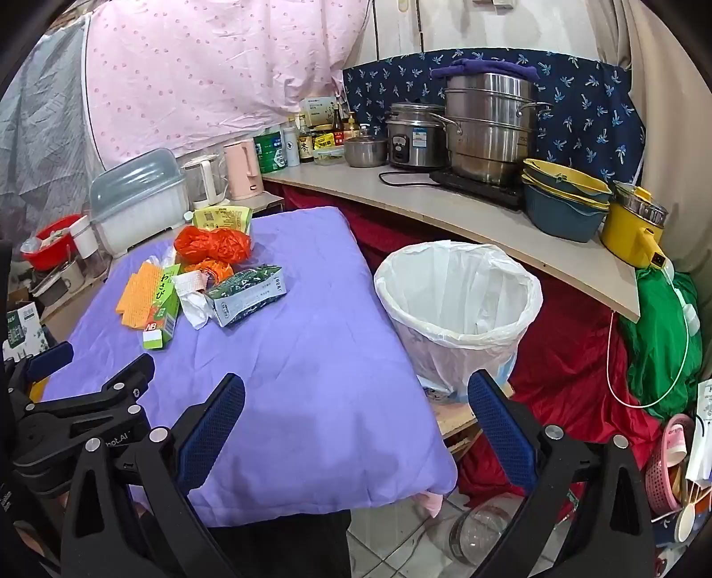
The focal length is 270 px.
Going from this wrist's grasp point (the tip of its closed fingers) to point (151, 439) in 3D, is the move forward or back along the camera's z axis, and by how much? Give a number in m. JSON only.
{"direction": "back", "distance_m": 0.071}

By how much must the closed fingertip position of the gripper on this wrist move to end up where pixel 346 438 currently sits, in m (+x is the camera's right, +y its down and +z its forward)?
(-0.012, 0.100, 0.116)

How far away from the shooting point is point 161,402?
262mm

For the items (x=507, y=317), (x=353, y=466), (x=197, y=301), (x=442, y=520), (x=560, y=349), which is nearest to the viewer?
(x=353, y=466)

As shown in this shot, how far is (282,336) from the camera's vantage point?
35.4 centimetres

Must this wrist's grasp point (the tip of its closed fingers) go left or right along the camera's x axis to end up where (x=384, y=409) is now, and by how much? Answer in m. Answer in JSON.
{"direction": "right", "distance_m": 0.026}

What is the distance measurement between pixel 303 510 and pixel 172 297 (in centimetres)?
36.5

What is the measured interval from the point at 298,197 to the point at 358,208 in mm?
272

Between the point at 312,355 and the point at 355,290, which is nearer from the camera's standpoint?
the point at 312,355

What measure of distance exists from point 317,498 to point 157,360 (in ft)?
0.96

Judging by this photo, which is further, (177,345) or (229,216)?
(229,216)

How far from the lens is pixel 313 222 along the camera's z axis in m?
0.66

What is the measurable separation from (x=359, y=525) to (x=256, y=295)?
817 mm

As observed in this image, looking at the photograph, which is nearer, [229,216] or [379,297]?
[379,297]

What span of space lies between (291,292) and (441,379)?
264 millimetres

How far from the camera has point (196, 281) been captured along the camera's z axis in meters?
0.39

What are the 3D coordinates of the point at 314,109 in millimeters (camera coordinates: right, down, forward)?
(-226, -985, 1172)

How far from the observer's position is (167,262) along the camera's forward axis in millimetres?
469

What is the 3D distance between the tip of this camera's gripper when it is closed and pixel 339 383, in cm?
17.8

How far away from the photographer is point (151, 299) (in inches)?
15.04

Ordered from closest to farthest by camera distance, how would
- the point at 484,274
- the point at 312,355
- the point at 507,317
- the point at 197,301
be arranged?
the point at 312,355 → the point at 197,301 → the point at 507,317 → the point at 484,274

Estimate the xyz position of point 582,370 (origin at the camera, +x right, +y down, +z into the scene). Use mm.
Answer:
(565, 180, 505)

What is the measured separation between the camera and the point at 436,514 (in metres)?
0.27

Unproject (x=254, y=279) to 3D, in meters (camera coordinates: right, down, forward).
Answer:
(-0.147, -0.027, 0.374)

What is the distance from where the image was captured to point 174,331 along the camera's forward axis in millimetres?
360

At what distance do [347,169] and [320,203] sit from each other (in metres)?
0.23

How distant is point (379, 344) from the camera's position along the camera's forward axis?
1.122 feet
